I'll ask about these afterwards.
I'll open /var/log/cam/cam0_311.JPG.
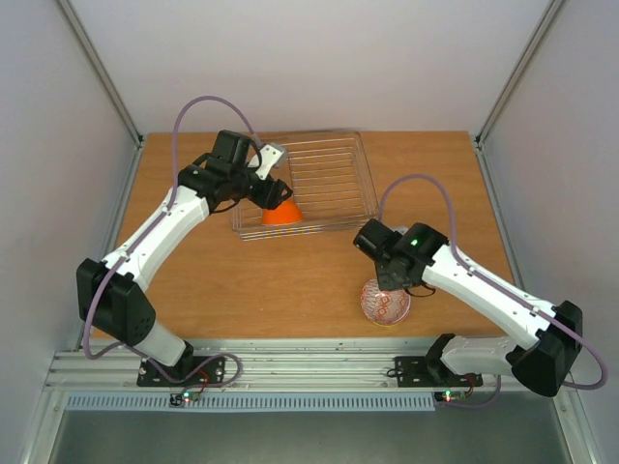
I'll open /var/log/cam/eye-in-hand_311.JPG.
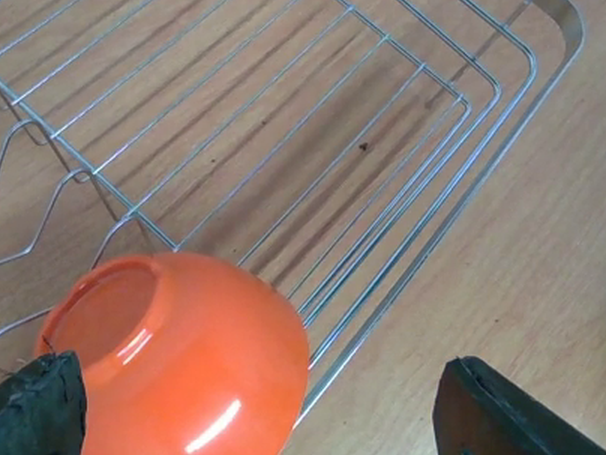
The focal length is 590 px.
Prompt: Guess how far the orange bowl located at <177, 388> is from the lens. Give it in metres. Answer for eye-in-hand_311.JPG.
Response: About 0.195 meters.

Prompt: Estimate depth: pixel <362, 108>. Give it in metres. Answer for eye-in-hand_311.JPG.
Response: About 0.382 meters.

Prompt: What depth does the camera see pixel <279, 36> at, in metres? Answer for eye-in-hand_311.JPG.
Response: About 0.383 meters.

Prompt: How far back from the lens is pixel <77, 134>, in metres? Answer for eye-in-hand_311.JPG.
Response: About 0.335 meters.

